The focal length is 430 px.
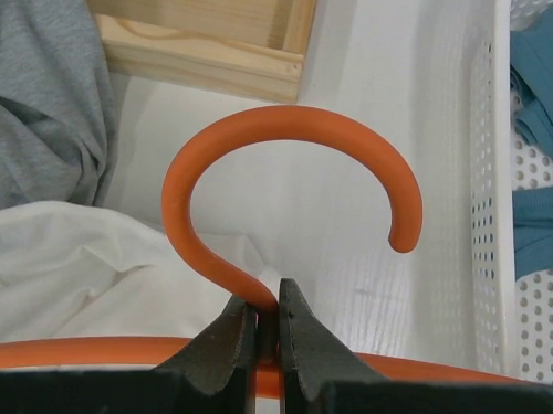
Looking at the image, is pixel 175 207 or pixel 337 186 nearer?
pixel 175 207

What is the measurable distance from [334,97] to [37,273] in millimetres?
241

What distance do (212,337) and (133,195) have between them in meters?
0.252

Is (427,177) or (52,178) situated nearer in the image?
(52,178)

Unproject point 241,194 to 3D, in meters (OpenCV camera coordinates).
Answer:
(-0.026, -0.009, 0.326)

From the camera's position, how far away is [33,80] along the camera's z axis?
0.275 metres

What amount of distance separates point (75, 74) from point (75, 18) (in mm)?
34

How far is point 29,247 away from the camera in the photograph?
0.873ft

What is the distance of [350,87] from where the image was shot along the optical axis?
342 mm

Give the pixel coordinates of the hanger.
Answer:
[261, 124]

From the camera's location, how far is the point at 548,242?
1.013 ft

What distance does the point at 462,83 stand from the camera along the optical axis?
1.131ft

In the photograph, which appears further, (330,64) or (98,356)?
(330,64)

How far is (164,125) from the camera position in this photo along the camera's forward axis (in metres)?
0.333

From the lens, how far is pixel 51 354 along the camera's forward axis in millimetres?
150

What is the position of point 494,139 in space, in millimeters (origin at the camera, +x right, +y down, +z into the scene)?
(125, -39, 248)

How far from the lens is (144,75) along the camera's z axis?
0.333 metres

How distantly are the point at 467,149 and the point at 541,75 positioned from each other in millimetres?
71
